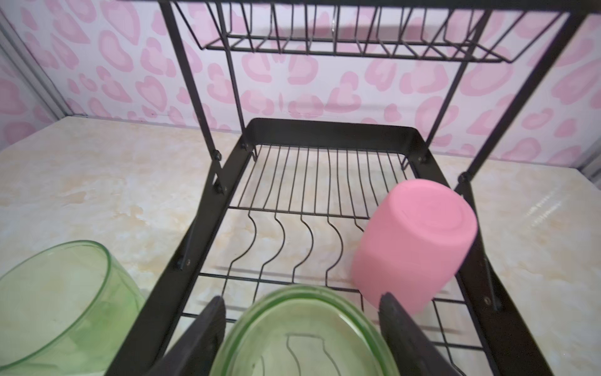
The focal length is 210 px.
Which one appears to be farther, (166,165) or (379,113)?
(379,113)

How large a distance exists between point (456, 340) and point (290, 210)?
0.715 feet

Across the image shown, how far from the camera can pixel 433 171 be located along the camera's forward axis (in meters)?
0.287

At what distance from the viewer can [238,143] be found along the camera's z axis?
0.316 m

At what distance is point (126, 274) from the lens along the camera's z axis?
0.189 metres

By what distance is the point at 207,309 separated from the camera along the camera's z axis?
0.275ft

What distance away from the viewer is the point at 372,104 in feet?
1.358

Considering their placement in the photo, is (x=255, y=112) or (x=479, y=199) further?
(x=255, y=112)

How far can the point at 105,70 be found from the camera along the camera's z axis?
18.56 inches

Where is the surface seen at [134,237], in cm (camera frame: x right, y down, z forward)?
(-22.5, 6.2, 28.7)

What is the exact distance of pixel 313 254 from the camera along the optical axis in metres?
0.255

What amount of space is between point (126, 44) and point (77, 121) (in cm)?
23.3

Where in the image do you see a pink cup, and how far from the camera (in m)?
[413, 243], 0.142 m

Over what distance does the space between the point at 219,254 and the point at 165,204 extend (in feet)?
0.443

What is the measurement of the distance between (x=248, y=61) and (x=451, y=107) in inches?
15.54

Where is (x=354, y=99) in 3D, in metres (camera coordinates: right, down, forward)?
(0.109, -0.166, 0.414)

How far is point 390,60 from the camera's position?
36.3 centimetres

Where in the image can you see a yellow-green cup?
(302, 335)

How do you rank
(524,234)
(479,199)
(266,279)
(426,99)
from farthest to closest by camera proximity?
(426,99) → (479,199) → (524,234) → (266,279)
